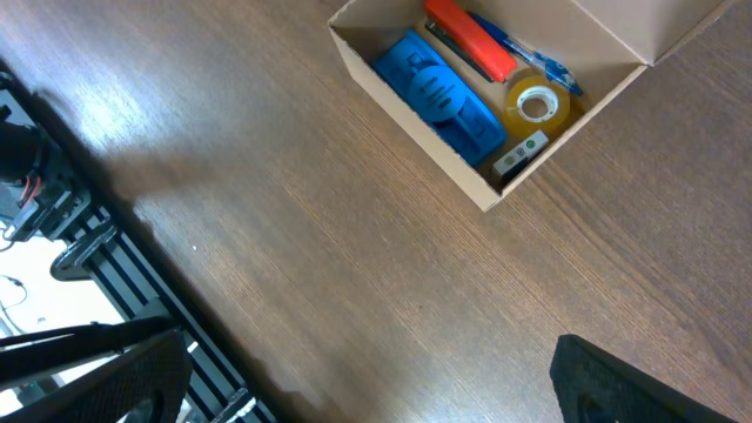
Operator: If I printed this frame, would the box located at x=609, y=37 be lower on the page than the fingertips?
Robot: No.
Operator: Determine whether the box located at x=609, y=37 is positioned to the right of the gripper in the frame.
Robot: Yes.
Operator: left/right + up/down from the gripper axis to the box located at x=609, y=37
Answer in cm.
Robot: right: 16.5, up: 7.2
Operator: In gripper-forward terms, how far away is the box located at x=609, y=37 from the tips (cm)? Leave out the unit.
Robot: 22.2
